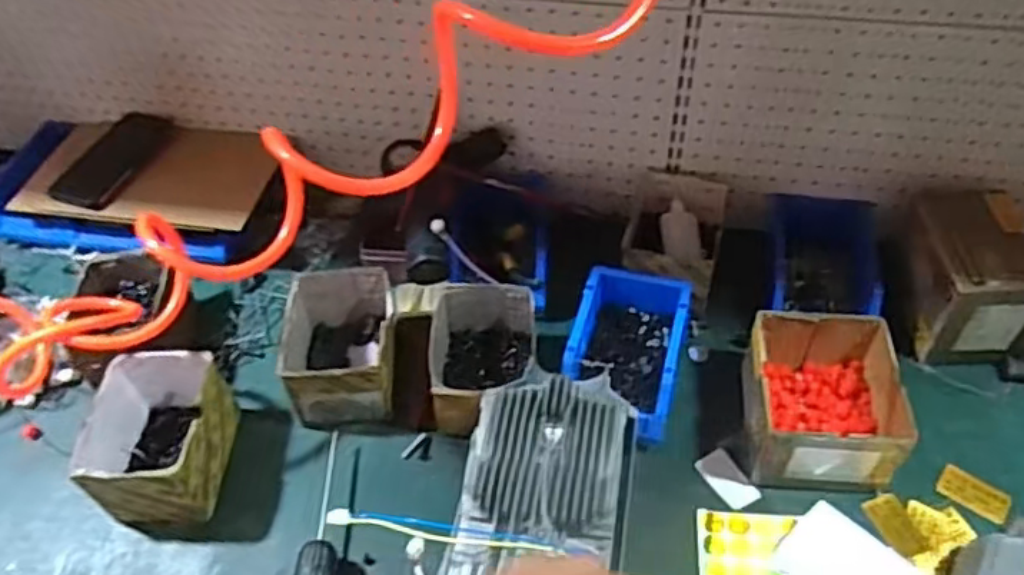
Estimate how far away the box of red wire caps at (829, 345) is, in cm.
83.6
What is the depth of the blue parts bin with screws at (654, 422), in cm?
89.5
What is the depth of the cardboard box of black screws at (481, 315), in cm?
88.9
